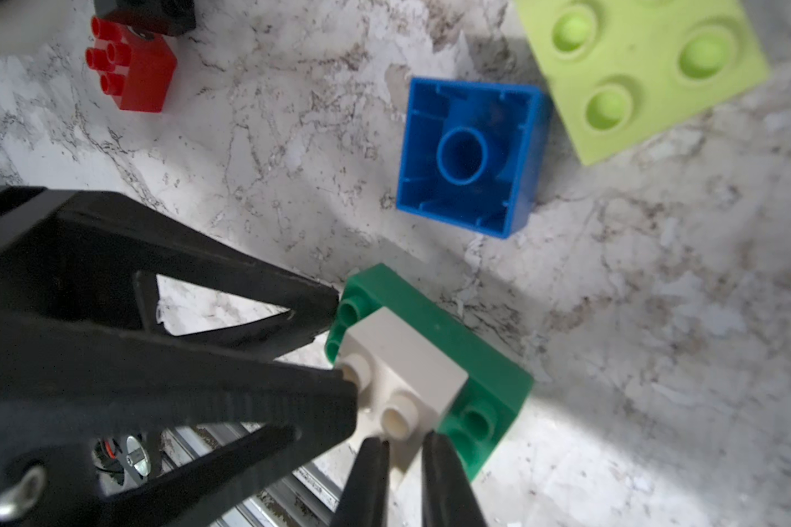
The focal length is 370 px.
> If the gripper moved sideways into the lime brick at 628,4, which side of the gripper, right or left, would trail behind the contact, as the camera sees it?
left
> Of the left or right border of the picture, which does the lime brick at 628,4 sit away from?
left
